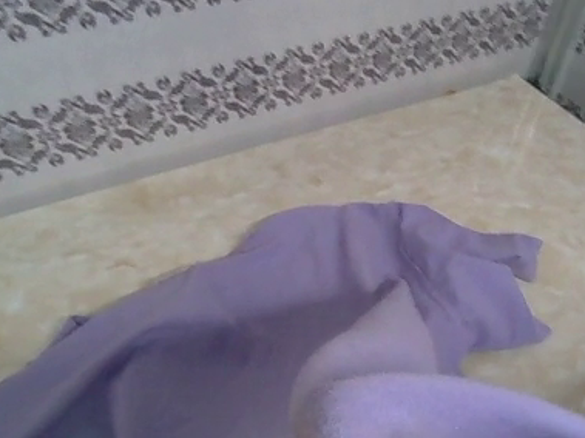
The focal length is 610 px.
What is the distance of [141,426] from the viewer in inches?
16.89

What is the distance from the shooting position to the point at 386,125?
2.466 feet

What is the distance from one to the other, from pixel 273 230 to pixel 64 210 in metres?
0.221

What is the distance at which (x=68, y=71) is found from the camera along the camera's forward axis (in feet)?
1.877

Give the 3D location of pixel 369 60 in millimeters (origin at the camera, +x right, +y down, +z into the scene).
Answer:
(92, -187, 731)

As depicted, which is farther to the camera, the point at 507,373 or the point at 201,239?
the point at 201,239

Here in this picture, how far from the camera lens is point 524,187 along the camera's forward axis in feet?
2.207

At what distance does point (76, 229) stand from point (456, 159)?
0.424m

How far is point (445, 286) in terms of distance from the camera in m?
0.523

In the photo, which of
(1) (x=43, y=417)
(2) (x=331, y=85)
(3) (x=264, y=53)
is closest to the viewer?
(1) (x=43, y=417)

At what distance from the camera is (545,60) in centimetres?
85.8

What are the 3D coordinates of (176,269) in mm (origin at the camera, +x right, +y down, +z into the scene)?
(-108, 47, 572)

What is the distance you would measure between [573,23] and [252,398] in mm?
674

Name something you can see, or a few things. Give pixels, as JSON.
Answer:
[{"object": "soft lavender-purple cotton t-shirt", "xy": [338, 326]}]

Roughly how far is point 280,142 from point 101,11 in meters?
0.247

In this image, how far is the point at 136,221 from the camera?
61.9 cm

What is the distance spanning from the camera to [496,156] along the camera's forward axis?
71.3 centimetres

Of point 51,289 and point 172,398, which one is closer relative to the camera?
point 172,398
